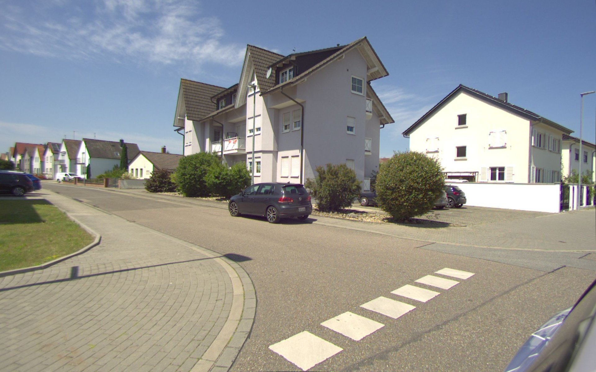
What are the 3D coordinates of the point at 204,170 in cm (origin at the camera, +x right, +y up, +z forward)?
(-674, 88, 2325)

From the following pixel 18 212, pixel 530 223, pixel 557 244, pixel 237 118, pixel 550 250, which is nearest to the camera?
pixel 550 250

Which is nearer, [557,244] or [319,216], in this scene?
[557,244]

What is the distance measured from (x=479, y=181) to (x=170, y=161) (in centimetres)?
4071

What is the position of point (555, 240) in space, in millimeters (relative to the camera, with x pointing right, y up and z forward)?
(7643, -1625, 8998)

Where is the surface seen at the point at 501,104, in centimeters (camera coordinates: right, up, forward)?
(1725, 622, 2562)

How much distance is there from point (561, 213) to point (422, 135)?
49.3 feet

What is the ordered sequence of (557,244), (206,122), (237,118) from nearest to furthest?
(557,244) < (237,118) < (206,122)

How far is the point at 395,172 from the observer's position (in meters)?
10.8

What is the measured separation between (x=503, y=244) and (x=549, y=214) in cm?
1185

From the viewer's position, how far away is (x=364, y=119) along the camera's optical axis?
22.0 m

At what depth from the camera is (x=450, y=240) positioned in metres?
8.63

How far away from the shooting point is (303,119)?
18.9 m

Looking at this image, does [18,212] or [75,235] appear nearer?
[75,235]

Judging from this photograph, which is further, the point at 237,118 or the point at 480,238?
the point at 237,118

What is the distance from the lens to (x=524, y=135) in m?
24.3

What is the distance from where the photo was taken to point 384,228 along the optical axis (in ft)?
33.6

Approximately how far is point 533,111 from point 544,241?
19.9m

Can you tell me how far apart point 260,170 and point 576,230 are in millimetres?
16359

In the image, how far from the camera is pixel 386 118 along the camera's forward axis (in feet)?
85.5

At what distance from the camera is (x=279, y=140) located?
21120mm

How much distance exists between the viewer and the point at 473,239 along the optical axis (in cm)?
876

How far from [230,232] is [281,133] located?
42.1 feet
